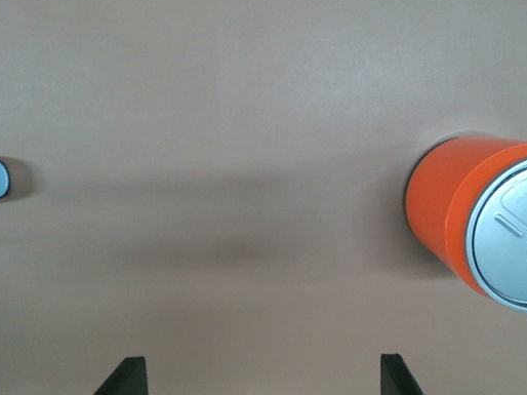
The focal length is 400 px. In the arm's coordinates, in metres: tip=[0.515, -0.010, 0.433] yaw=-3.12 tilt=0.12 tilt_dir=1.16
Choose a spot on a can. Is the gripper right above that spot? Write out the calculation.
Can: pixel (517, 213)
Where the gripper would land: (295, 190)
Error right in the image ~ 0.223 m
Error up in the image ~ 0.009 m (measured parallel to the ground, though from here the point appears below the landing spot)
Image right, in the arm's axes = (cos(yaw), sin(yaw)) = (cos(-3.12), sin(-3.12)) = (-1.000, -0.022)
Image up, in the arm's axes = (-sin(yaw), cos(yaw)) = (0.022, -1.000)
Move = error right * image right + error up * image up = 0.223 * (-1.000, -0.022) + 0.009 * (0.022, -1.000) = (-0.223, -0.014) m
Target = tip + move = (0.515, -0.010) + (-0.223, -0.014) = (0.292, -0.024) m
Length of the move = sqrt((-0.223)**2 + (-0.014)**2) = 0.223 m
Lined up (within 0.02 m)? 0.223 >= 0.02, so no
